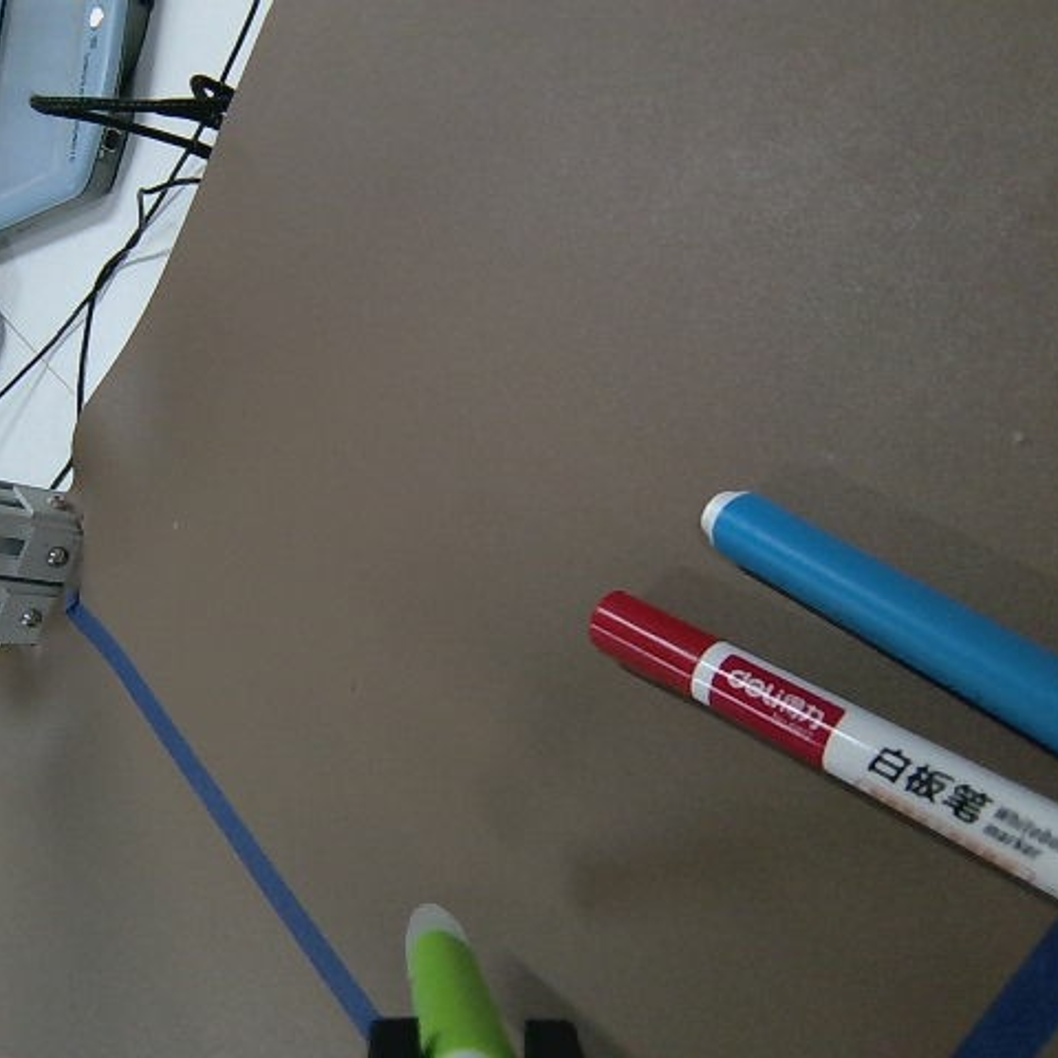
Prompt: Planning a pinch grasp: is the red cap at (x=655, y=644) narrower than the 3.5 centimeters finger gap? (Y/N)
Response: Y

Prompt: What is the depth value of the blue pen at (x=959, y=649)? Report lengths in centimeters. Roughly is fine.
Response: 19 centimeters

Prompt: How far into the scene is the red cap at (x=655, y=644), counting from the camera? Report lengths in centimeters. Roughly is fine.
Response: 24 centimeters

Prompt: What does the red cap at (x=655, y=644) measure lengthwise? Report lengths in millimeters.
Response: 28 millimeters

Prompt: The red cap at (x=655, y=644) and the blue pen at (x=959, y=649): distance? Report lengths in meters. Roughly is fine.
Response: 0.07 meters

